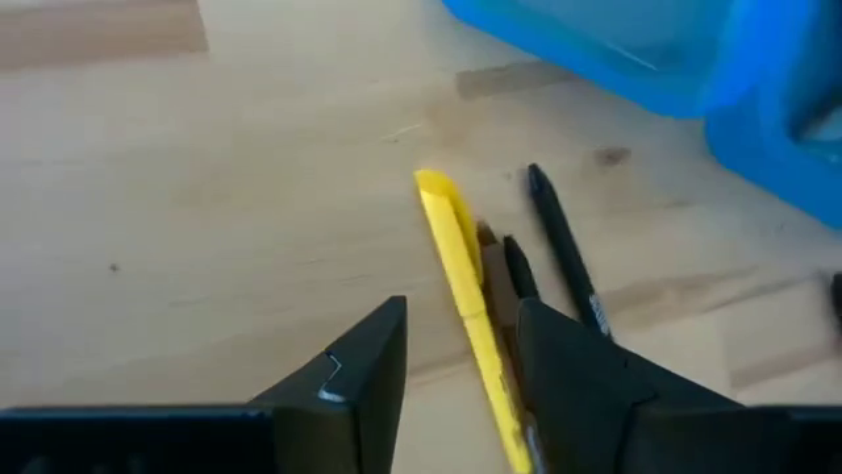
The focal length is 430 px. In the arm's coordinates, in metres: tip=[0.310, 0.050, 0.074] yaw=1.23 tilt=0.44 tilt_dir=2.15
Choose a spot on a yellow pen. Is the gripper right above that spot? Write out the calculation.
Yellow pen: at (463, 285)
Going straight down, the gripper lands at: (400, 286)
Offset right in the image ≈ 0.025 m
Offset up in the image ≈ 0.000 m
Image right, in the arm's axes = (cos(yaw), sin(yaw)) = (cos(1.23), sin(1.23)) = (0.334, 0.942)
Image up, in the arm's axes = (-sin(yaw), cos(yaw)) = (-0.942, 0.334)
Move = offset right × image right + offset up × image up = 0.025 × (0.334, 0.942) + 0.000 × (-0.942, 0.334) = (0.008, 0.024) m
New position = tip + move = (0.310, 0.050) + (0.008, 0.024) = (0.318, 0.074) m
Length of the move = √(0.008² + 0.024²) = 0.025 m
Lined up (within 0.02 m)? 0.025 ≥ 0.02, so no
